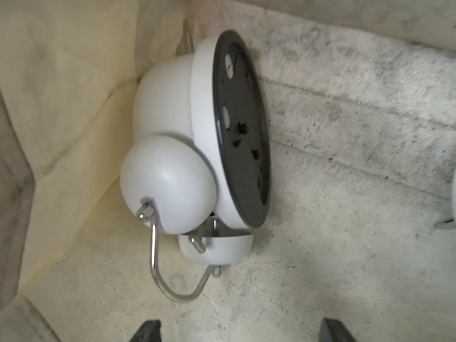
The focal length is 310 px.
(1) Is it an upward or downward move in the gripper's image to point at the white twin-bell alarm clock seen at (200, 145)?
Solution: Up
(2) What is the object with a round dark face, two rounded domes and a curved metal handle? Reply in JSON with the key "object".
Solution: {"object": "twin-bell alarm clock"}
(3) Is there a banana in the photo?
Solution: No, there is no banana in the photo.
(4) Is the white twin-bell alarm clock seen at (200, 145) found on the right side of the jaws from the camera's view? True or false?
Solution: False
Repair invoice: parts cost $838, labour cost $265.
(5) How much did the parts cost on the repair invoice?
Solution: The parts cost $838.
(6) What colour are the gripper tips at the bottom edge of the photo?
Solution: Black or dark grey
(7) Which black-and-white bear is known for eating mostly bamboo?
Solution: The giant panda is known for eating mostly bamboo.
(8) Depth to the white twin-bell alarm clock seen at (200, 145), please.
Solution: 0.160 m
